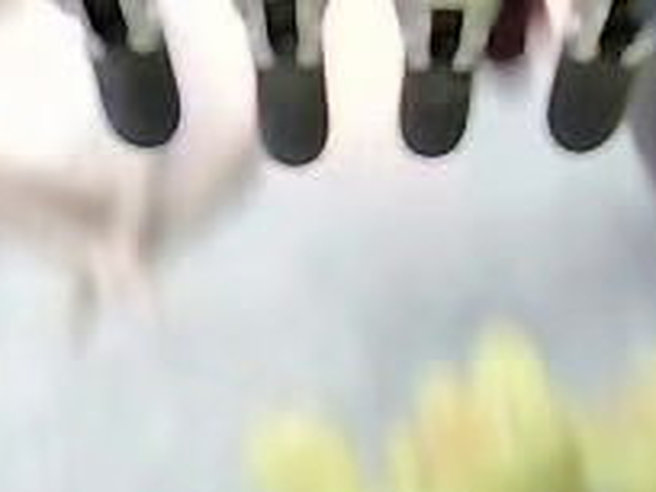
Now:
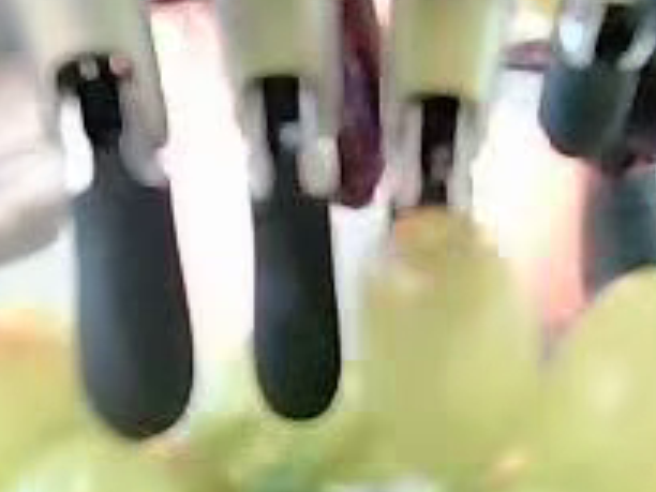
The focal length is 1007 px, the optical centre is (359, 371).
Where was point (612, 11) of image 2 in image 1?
on the gripper
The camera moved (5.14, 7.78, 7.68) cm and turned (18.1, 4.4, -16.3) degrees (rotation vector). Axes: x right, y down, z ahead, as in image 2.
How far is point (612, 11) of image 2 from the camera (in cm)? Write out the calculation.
Same point in image 1: it moves with the camera, so can't triangulate
Depth ≈ 11.8 cm
